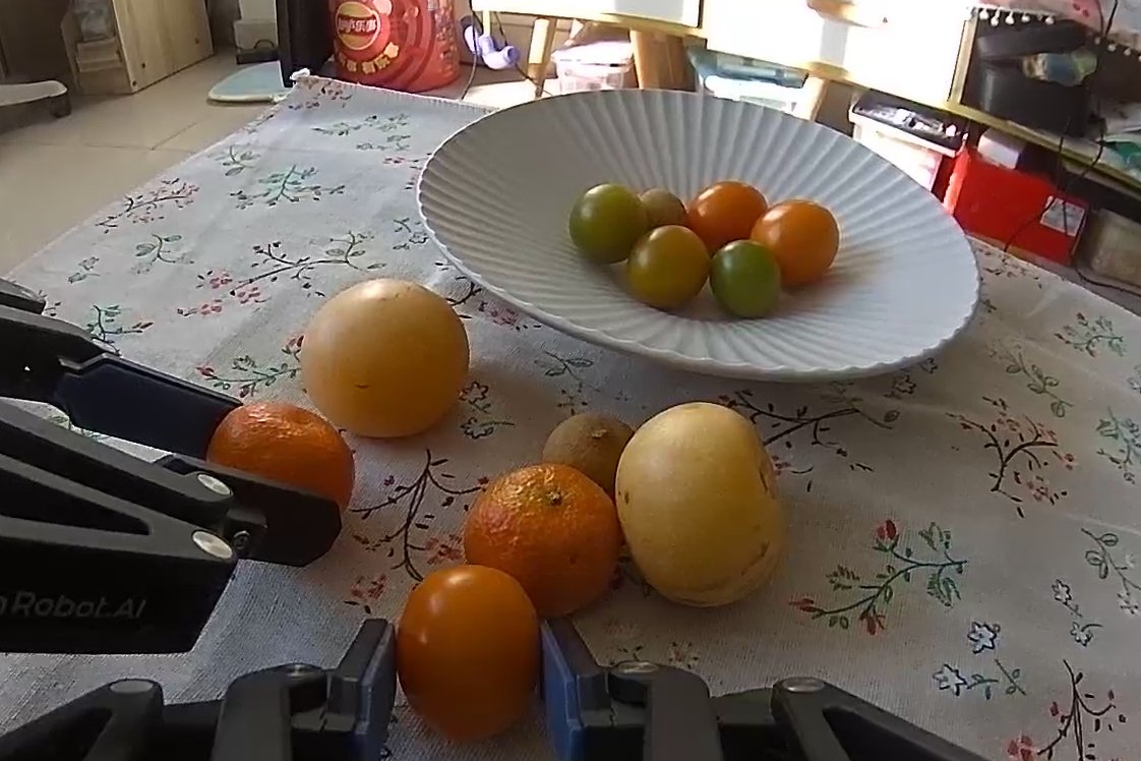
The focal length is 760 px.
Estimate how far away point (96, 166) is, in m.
1.234
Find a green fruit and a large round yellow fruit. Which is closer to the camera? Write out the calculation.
Green fruit: at (604, 222), depth ≈ 25.8 cm
Large round yellow fruit: at (695, 488), depth ≈ 16.1 cm
Comparison: 16.1 < 25.8
Closer: large round yellow fruit
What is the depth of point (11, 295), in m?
0.156
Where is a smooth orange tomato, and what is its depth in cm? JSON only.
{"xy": [796, 231], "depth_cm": 24.8}
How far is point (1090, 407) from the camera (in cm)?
22.6
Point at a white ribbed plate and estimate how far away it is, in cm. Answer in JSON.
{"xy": [497, 194], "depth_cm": 27.9}
